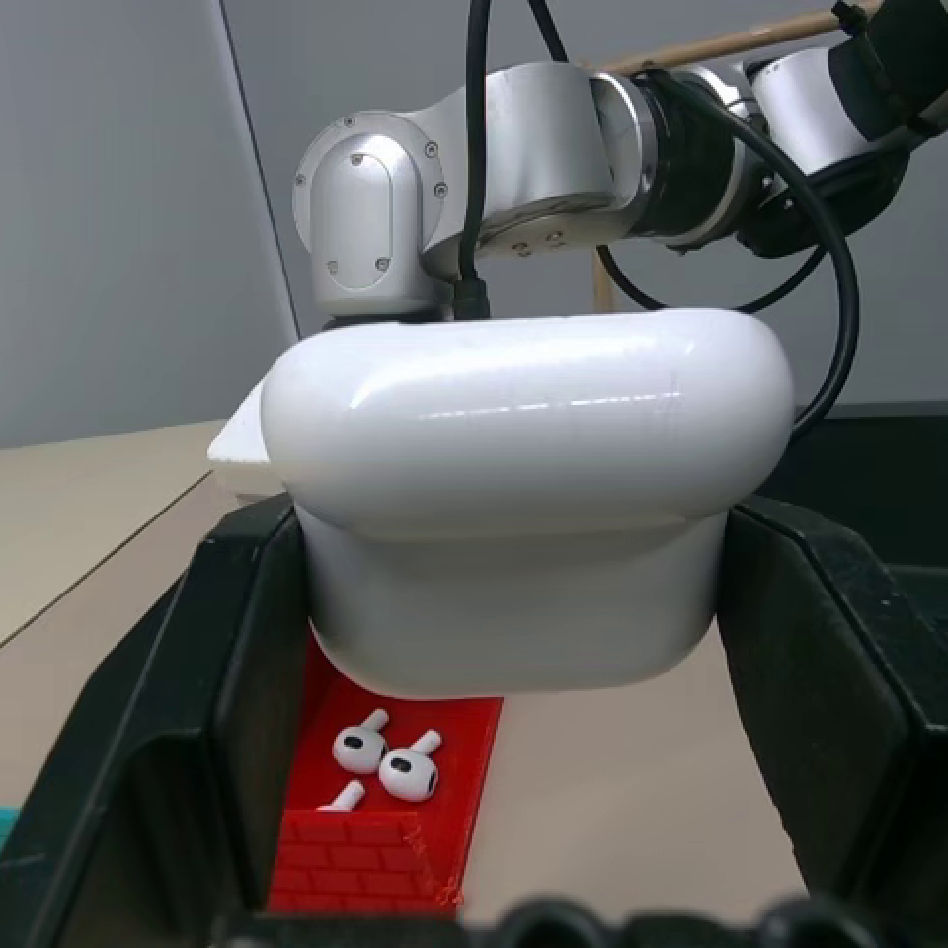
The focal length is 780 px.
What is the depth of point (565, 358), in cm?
7.3
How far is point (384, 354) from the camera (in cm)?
7.5
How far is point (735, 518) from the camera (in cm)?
8.8
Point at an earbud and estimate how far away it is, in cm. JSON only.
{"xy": [407, 775], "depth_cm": 23.2}
